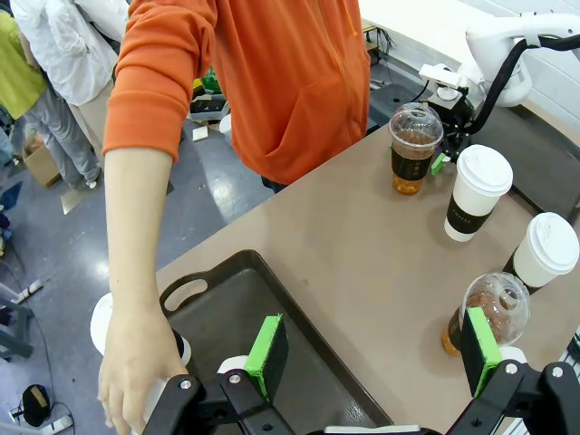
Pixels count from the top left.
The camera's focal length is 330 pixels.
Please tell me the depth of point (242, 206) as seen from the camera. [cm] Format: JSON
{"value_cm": 175.7}

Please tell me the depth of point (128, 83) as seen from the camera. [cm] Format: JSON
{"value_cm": 33.0}

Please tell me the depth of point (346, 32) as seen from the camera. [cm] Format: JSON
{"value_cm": 58.6}

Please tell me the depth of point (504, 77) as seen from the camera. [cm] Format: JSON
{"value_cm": 45.3}

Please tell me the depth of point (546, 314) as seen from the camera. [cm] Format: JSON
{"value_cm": 42.4}

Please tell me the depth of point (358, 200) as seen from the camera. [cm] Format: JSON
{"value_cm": 60.9}

